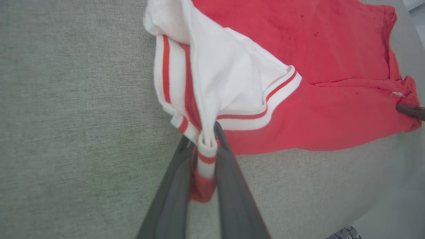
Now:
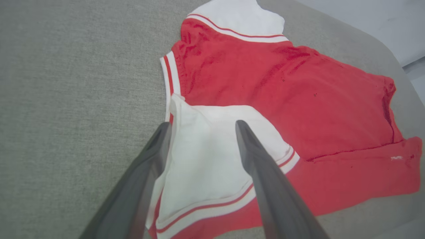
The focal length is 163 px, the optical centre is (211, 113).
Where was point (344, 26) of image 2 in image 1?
out of view
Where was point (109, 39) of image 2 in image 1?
[39, 52]
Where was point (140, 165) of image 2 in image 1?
on the gripper
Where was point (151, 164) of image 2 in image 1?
on the gripper
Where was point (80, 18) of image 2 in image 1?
out of view
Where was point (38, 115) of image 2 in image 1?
out of view
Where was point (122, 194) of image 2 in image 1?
on the gripper
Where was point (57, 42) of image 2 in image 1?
out of view
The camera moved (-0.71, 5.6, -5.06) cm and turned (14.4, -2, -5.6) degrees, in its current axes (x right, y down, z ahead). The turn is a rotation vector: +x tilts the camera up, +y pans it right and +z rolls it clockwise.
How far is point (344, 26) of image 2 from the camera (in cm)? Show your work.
Same point in image 1: out of view, so can't triangulate
Estimated depth ≈ 41.7 cm
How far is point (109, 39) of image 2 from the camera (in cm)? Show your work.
Same point in image 1: (39, 52)
Lens distortion: too large to triangulate
Estimated depth ≈ 18.0 cm
